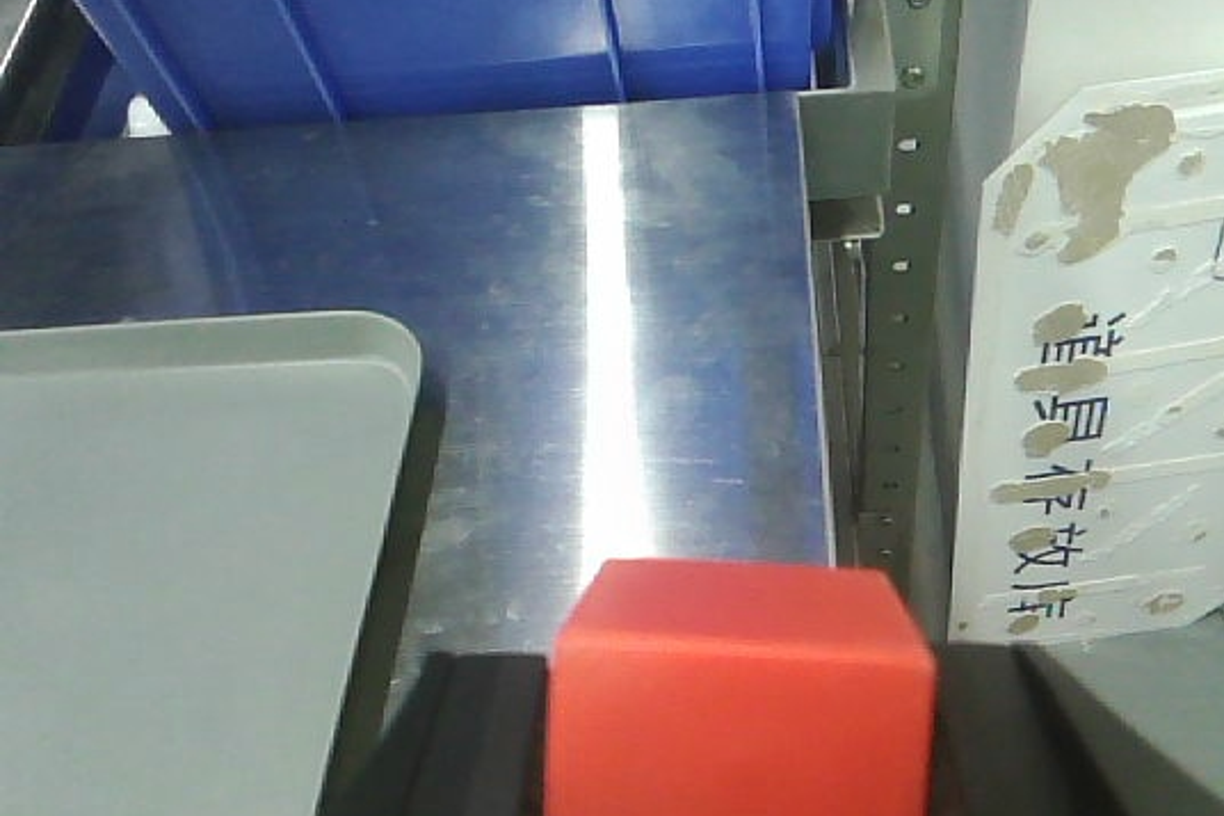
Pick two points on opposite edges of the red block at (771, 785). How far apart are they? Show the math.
Real size: about 3.2 cm
Opposite edges: (543, 780), (927, 789)
Apparent size = sqrt((927 - 543)^2 + (789 - 780)^2) = 384 px
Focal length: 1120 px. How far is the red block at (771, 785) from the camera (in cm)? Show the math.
Depth = focal length * real size / apparent size = 1120 * 3.2 / 384 = 9.3 cm
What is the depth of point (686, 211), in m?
0.456
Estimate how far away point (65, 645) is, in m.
0.345
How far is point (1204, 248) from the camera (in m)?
0.831
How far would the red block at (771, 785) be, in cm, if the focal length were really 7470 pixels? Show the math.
Depth = focal length * real size / apparent size = 7470 * 3.2 / 384 = 62.2 cm
